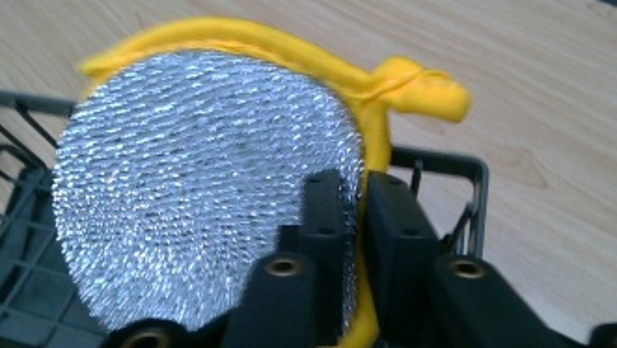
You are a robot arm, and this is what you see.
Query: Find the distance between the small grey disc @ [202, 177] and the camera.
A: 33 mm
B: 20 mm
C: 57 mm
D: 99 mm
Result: D
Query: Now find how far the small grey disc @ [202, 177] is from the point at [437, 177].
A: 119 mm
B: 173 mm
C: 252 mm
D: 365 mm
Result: B
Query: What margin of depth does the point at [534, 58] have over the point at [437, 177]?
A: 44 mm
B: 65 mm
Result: A
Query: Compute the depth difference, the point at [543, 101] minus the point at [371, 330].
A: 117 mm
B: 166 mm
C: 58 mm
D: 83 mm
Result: B
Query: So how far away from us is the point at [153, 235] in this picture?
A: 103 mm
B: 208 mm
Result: A
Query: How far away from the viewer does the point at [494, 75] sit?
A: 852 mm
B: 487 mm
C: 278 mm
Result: C
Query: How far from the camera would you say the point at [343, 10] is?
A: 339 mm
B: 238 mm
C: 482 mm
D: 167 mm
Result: A
